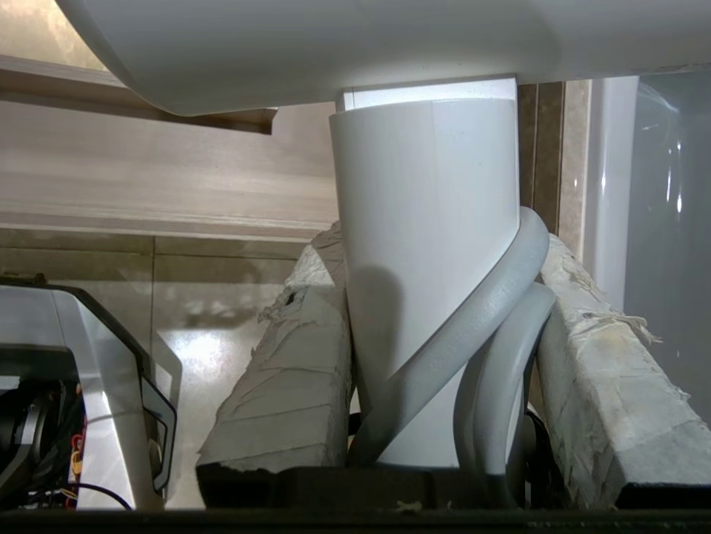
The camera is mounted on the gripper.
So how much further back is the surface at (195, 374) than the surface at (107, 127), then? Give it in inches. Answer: 10.9
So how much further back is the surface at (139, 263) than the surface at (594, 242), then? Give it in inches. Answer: 16.0
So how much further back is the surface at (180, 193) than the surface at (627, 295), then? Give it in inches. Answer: 7.5
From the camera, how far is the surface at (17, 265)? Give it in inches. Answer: 35.9
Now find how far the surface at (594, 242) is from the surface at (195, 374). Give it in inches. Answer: 31.4
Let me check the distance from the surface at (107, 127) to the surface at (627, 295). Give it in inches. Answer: 29.8
